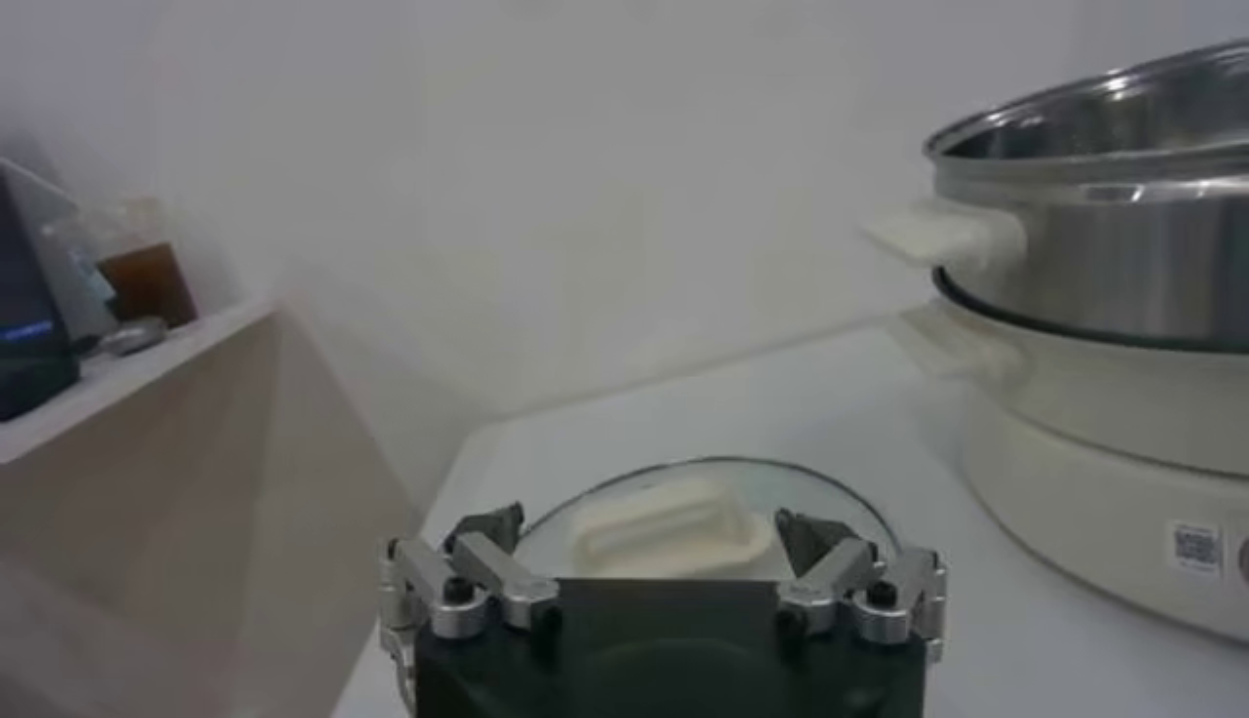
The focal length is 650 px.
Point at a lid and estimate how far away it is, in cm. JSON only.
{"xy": [678, 519], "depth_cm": 37.0}
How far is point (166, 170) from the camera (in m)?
0.642
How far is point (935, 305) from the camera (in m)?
0.345
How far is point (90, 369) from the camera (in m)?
0.541
